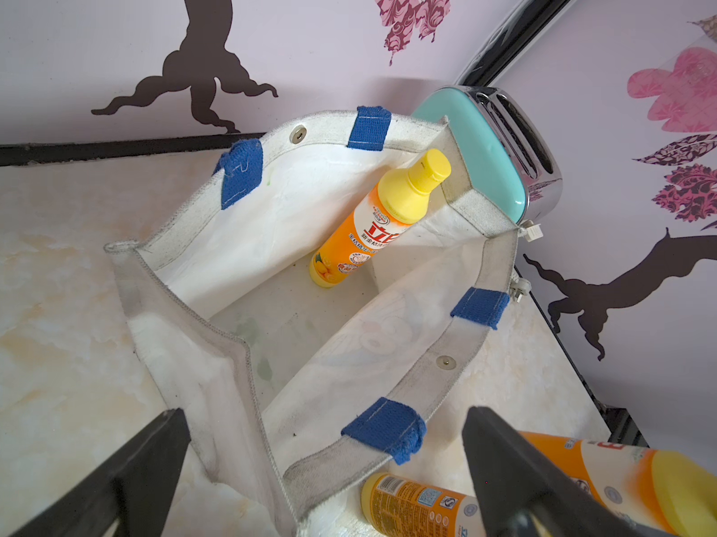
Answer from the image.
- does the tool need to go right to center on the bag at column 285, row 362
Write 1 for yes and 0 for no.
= 0
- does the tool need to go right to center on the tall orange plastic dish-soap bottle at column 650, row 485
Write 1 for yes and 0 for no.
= 1
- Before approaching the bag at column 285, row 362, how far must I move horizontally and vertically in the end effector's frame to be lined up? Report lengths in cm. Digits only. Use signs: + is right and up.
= -4.7, -19.7
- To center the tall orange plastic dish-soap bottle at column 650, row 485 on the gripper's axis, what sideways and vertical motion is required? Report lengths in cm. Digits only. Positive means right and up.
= 25.5, -16.7
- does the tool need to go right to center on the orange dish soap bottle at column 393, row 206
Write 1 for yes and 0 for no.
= 1
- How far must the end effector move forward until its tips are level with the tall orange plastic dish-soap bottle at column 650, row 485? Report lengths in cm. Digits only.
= 7.1
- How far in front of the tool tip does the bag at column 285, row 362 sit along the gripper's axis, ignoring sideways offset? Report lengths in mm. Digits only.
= 223
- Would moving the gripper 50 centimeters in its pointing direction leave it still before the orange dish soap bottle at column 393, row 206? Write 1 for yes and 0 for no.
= 0
